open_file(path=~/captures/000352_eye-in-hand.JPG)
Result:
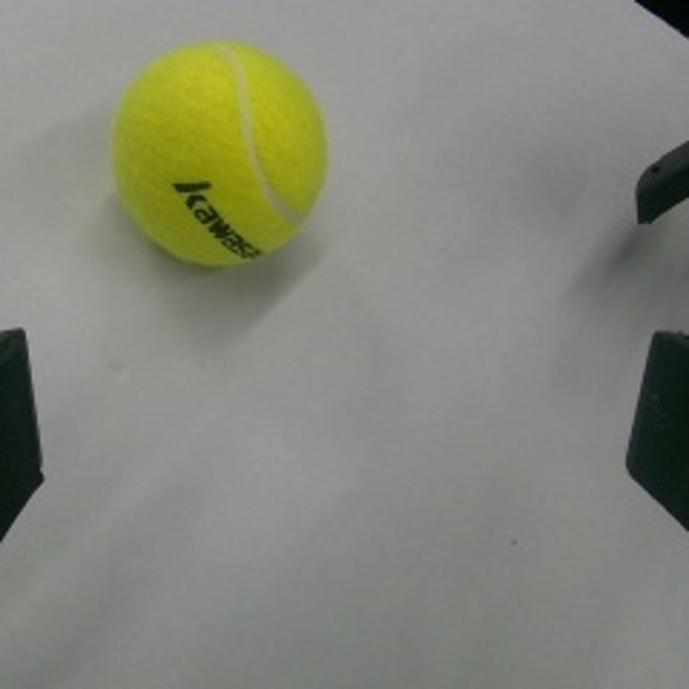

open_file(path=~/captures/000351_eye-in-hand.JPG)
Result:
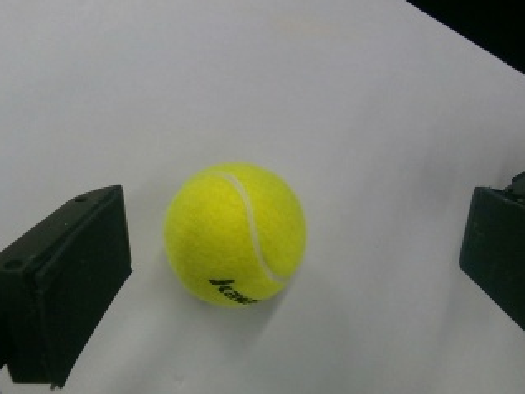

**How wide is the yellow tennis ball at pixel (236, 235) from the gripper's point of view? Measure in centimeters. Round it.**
~6 cm.

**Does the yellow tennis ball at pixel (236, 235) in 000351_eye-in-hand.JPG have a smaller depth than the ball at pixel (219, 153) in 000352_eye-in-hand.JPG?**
Yes.

